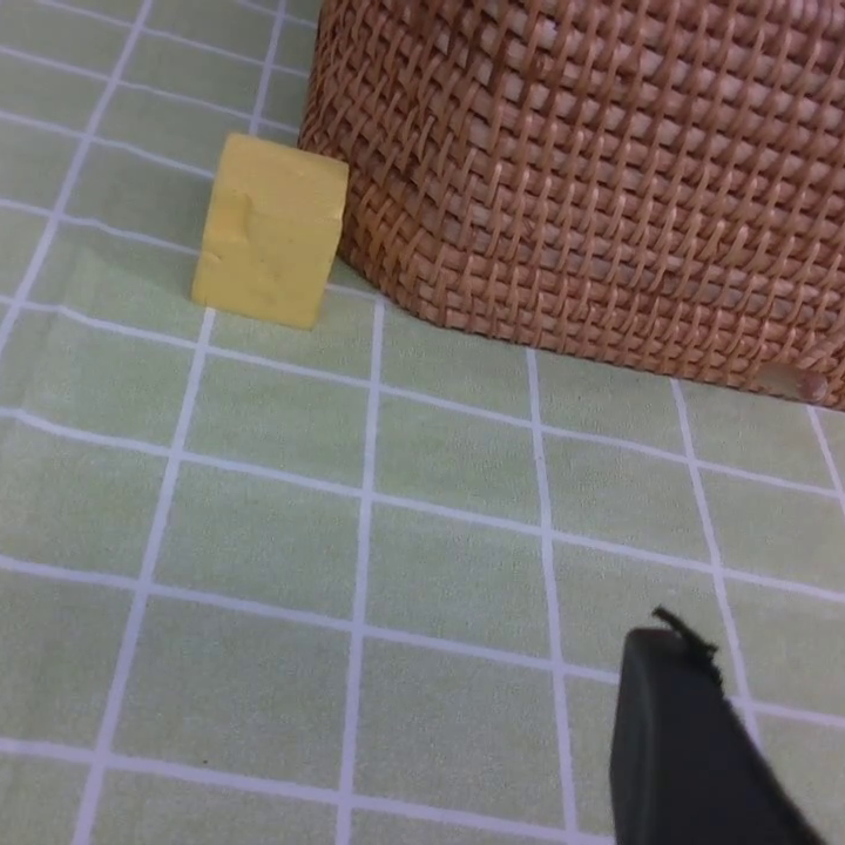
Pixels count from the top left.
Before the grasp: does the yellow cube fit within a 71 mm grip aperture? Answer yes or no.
Yes.

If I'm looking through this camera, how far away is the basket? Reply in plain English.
The basket sits 274 mm from the camera.

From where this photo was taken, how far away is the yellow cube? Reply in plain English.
Seen from the camera, the yellow cube lies at a depth of 266 mm.

